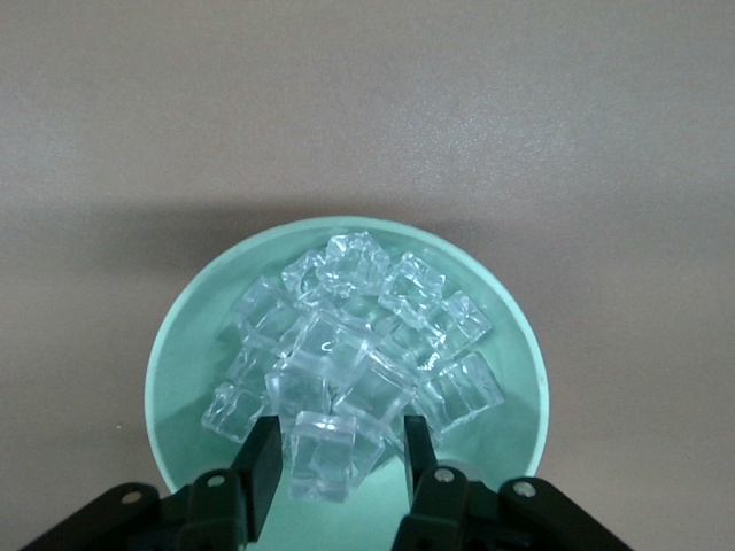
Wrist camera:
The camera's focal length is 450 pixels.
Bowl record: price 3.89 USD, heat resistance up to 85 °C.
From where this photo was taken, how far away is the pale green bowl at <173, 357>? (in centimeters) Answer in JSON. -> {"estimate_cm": 15.1}
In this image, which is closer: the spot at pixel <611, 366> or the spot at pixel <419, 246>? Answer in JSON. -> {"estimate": "spot at pixel <419, 246>"}
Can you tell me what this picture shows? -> A pale green bowl holding a pile of clear, ice-like cubes sits on a plain greyish-brown surface, with two black gripper fingers reaching in from the bottom edge.
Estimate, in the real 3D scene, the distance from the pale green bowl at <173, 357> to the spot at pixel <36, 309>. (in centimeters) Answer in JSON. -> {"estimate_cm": 9.4}
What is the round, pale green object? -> It is a bowl.
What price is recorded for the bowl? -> 3.89 USD
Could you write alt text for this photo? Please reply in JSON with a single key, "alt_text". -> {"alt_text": "Black gripper fingers in front of a pale green bowl filled with clear, ice-like cubes on a greyish-brown surface."}
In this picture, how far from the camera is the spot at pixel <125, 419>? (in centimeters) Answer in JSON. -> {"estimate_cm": 20.6}
